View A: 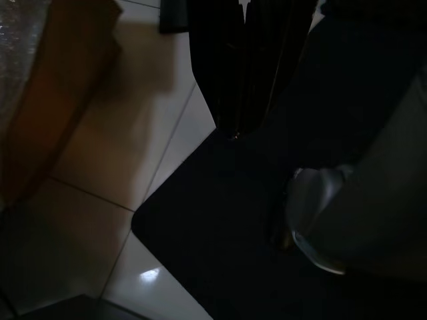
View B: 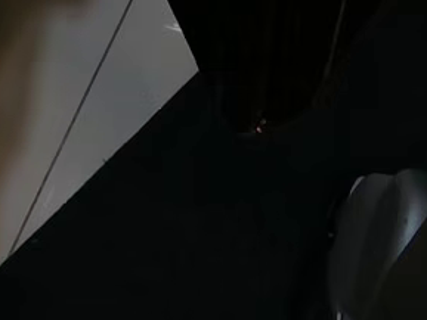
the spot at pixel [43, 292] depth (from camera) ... 58.6 cm
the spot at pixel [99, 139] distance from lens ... 65.0 cm
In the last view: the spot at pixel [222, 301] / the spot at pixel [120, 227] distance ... 13.0 cm
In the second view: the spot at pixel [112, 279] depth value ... 58.3 cm
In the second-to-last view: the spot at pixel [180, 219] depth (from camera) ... 60.0 cm
